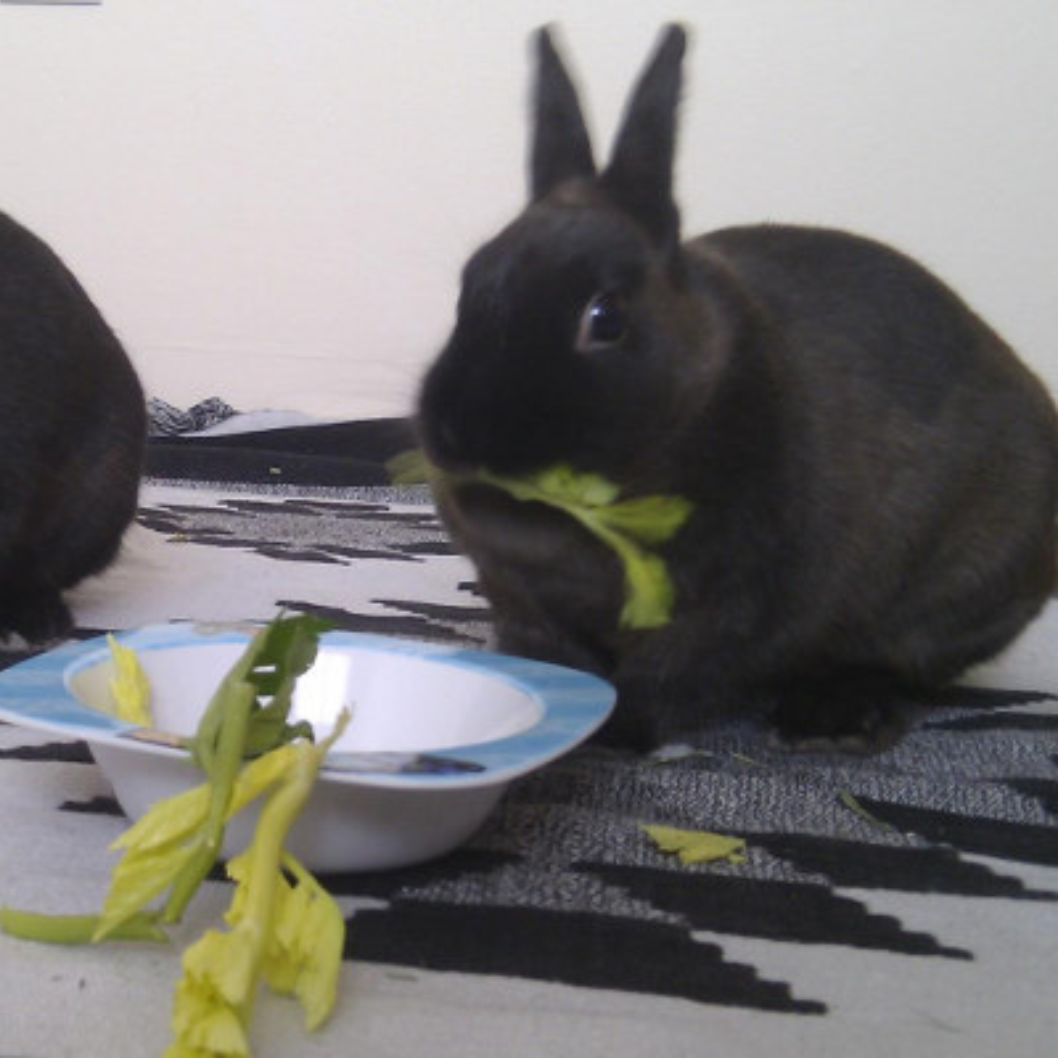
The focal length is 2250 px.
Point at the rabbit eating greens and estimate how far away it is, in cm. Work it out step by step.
Location: (752, 435)
Edges: (493, 239), (985, 657)
Size in the image = √((985 − 493)² + (657 − 239)²) = 646 px
Real size ≈ 22.9 cm
Depth = focal length × real size / size in the image = 2250 × 22.9 / 646 = 79.8 cm
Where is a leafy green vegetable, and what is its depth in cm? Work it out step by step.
Location: (593, 519)
Edges: (403, 453), (665, 562)
Size in the image = √((665 − 403)² + (562 − 453)²) = 284 px
Real size ≈ 9.1 cm
Depth = focal length × real size / size in the image = 2250 × 9.1 / 284 = 72.1 cm
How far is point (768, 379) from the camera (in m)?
0.791
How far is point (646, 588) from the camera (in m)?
0.718
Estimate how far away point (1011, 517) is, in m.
0.862
